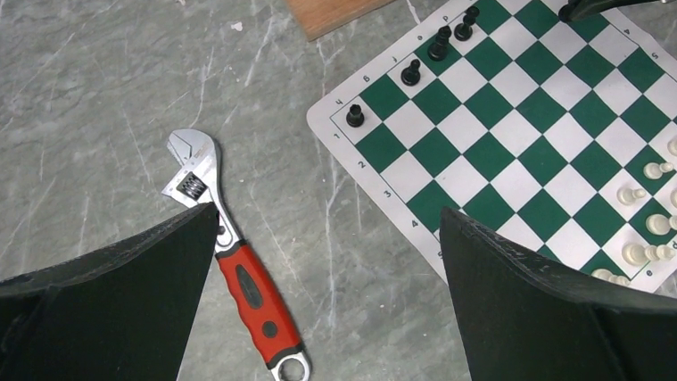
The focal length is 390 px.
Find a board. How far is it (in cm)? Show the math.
Position in the image: (529, 127)
Endpoints: (428, 18), (663, 280)
Apparent span = √((663 − 428)² + (280 − 18)²) = 352 px
Actual span ≈ 33.4 cm
Depth = focal length × actual span / apparent span = 390 × 33.4 / 352 = 37.0 cm
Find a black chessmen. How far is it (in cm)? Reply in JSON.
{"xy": [463, 28], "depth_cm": 39.1}
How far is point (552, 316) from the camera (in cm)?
6.9
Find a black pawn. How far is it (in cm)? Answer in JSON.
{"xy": [356, 118], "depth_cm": 36.4}
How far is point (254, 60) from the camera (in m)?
0.397
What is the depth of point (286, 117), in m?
0.383
